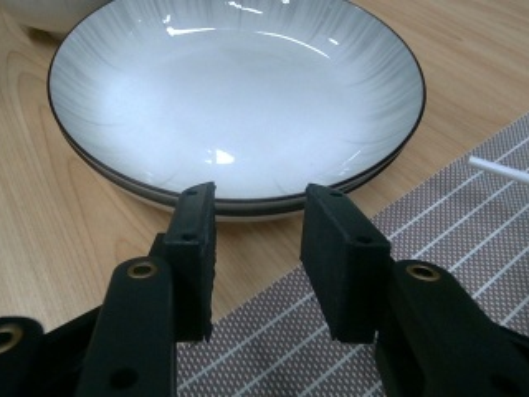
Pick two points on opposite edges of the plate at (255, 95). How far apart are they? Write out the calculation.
Actual size ≈ 16.0 cm
Edge pixels: (53, 108), (422, 108)
Size in pixels = 422 − 53 = 369 px
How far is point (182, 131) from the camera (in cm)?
18.3
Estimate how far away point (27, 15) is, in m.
0.21
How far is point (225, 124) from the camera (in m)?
0.19
